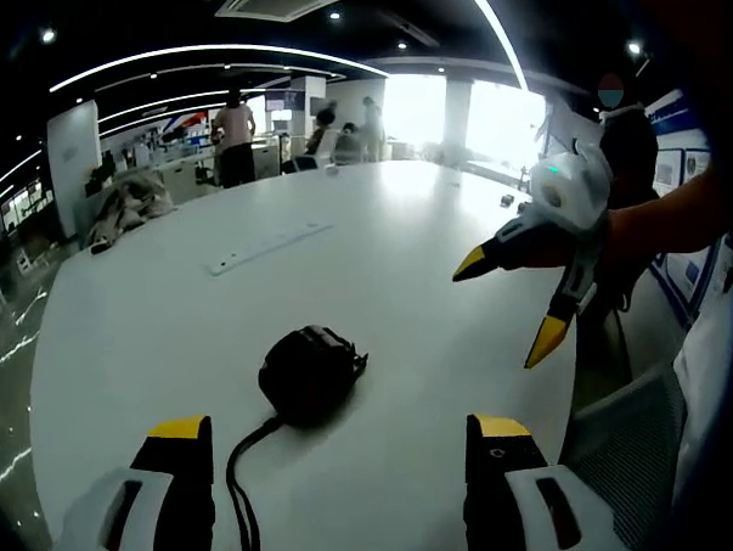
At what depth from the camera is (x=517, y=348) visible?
314 mm

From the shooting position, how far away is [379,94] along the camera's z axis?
4748 mm

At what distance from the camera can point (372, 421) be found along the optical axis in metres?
0.221

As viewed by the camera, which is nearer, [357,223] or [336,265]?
[336,265]

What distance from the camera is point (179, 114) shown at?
4067mm

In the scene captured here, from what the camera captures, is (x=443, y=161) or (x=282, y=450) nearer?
(x=282, y=450)

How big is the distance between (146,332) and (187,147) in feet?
15.710

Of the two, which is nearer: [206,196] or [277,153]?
[206,196]

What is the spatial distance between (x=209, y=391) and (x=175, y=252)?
39.2 cm

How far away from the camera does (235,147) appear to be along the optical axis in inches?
92.75

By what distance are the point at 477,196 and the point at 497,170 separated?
7.894ft

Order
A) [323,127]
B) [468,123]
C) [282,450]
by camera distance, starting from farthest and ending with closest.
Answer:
[468,123], [323,127], [282,450]

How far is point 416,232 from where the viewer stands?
61.1 cm

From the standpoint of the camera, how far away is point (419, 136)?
4585mm

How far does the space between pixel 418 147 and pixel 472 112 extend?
1.361 m

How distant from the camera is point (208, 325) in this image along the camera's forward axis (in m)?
0.300

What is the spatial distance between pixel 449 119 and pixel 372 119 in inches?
59.86

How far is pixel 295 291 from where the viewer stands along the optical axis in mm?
380

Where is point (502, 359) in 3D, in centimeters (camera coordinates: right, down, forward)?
(18.4, 10.8, 29.7)

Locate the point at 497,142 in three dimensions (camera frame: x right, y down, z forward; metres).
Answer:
(2.458, -2.487, 3.891)

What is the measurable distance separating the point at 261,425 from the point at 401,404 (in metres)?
0.142

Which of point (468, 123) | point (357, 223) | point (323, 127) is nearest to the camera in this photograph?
point (357, 223)

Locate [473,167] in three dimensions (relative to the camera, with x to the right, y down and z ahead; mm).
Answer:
(1443, -1462, 3040)
